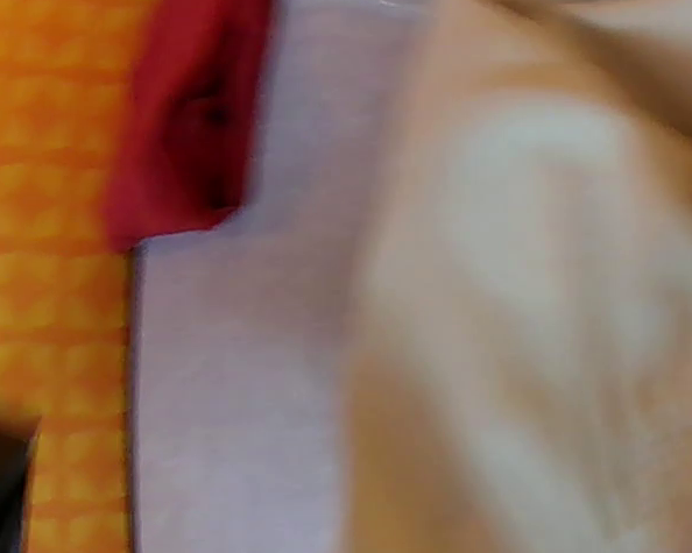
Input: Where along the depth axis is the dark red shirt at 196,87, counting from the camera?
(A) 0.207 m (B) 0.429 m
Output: B
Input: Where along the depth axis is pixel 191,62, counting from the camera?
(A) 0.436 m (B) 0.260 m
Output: A
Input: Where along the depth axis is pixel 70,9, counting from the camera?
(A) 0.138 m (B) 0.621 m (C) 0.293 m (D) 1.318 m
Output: B
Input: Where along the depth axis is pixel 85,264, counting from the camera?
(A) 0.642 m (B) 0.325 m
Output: A
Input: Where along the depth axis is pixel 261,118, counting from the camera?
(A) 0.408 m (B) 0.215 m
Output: A
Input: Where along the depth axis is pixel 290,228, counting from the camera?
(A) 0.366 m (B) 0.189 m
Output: A
